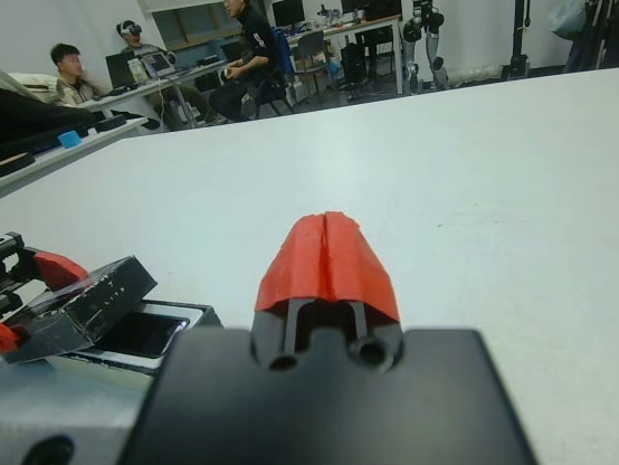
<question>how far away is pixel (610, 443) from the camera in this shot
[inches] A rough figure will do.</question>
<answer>About 4 in.</answer>
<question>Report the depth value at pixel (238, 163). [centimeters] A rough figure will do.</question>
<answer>Pixel (238, 163) sits about 51 cm away.</answer>
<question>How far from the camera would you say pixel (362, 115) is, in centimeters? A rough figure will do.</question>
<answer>Depth: 57 cm.</answer>
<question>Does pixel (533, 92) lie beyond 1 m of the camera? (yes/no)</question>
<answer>No</answer>
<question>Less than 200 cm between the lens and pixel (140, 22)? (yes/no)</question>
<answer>No</answer>
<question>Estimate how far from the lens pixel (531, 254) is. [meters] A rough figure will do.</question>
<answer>That's 0.20 m.</answer>
